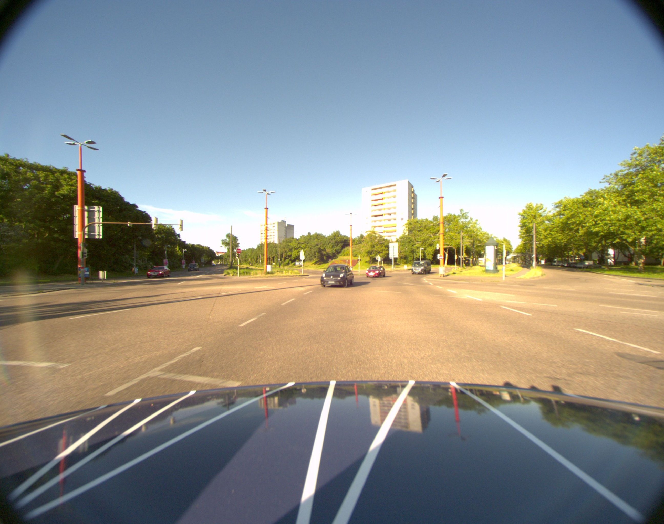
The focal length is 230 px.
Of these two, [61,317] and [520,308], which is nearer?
[61,317]

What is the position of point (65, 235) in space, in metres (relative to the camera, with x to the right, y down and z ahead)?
(-30.30, -3.33, 26.37)

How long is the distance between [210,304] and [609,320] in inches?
550

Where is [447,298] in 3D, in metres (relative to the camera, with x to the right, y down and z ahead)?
(5.82, 1.75, 11.89)

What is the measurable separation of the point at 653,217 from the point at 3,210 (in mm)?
74247

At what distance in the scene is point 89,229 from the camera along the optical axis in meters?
21.2

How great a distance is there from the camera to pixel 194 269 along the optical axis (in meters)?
56.3

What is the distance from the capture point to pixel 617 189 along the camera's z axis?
33.2 meters

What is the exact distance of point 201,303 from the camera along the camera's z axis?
33.2 feet

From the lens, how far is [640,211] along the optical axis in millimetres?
27359

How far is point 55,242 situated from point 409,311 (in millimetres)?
37385

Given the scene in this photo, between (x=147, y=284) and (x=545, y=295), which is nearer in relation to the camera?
(x=545, y=295)

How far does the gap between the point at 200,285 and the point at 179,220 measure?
9.71 meters

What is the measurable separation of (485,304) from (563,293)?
9629 mm

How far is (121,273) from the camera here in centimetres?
3690

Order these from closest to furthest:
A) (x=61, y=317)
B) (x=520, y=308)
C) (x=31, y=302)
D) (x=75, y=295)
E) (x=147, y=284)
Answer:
(x=61, y=317)
(x=520, y=308)
(x=31, y=302)
(x=75, y=295)
(x=147, y=284)

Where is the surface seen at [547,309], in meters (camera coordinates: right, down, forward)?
(8.40, 1.78, 9.14)

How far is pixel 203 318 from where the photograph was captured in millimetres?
7179

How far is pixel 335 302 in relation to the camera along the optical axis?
9828 mm

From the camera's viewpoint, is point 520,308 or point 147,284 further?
point 147,284

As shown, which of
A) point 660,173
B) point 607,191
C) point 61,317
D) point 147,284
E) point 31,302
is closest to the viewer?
point 61,317

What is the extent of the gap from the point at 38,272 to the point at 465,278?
1912 inches

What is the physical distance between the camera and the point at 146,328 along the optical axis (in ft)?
20.6
